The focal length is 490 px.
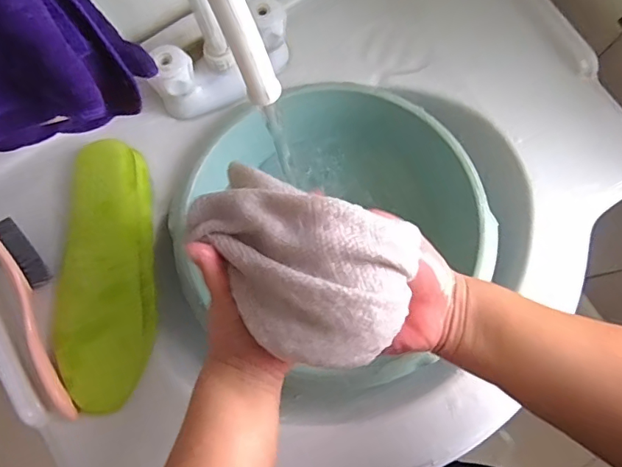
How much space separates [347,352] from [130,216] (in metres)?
0.27

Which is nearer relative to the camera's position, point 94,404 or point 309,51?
point 94,404

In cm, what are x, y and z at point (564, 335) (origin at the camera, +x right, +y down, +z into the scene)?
(15.8, 6.4, 30.9)

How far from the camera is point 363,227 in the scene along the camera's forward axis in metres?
0.30

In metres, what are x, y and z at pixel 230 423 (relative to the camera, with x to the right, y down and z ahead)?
(-0.054, 0.126, 0.323)

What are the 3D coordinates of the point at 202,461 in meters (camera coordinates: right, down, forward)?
(-0.068, 0.144, 0.306)

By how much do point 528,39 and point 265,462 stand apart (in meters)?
0.48

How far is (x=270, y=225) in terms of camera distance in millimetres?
306

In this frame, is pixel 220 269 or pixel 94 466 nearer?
pixel 220 269

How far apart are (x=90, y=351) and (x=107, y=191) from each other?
14.9 cm

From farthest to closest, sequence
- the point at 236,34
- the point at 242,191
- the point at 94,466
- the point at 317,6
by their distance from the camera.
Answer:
the point at 317,6, the point at 94,466, the point at 242,191, the point at 236,34

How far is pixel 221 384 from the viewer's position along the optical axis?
335 mm

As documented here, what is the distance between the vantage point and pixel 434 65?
529mm

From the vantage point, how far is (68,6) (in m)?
0.24

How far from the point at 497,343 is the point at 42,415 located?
39.2 centimetres

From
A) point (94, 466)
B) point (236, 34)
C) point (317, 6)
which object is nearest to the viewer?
point (236, 34)

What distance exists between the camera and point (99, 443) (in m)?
0.42

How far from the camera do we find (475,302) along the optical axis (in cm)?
33.3

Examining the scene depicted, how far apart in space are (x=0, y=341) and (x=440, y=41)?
534 mm

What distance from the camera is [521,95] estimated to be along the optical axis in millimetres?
516

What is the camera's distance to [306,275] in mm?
294

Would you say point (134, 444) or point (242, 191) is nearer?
point (242, 191)
